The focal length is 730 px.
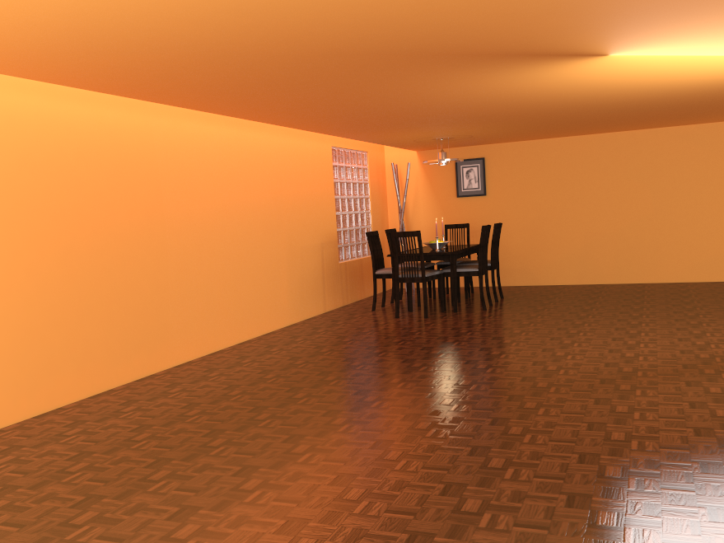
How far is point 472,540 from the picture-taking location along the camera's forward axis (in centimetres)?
216

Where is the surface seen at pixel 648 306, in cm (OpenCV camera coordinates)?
(256, 31, 659)

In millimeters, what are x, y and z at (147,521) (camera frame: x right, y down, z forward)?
(-720, 842, 2425)

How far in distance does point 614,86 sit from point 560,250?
153 inches

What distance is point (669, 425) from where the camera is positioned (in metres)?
3.14

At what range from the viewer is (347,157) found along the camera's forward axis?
8.23m

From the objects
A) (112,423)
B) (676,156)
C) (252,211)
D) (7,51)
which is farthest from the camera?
(676,156)

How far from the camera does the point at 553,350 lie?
4.87m

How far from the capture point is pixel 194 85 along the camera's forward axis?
12.7ft

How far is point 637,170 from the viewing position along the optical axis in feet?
27.1

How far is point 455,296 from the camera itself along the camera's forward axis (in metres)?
6.88

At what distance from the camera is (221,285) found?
5.69 metres

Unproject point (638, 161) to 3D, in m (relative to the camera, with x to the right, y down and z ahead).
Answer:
(3.08, -1.22, 8.23)

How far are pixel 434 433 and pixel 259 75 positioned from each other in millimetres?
1972

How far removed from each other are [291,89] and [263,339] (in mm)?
2465

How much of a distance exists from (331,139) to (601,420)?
5.14 metres

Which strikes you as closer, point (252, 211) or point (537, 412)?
point (537, 412)

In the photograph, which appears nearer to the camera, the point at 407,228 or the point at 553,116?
the point at 553,116

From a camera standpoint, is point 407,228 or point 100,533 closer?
point 100,533

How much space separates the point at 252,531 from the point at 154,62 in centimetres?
209

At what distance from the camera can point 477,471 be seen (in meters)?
2.72

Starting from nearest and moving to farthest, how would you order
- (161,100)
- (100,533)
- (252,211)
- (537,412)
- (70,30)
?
(100,533) → (70,30) → (537,412) → (161,100) → (252,211)

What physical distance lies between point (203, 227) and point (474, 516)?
3699mm
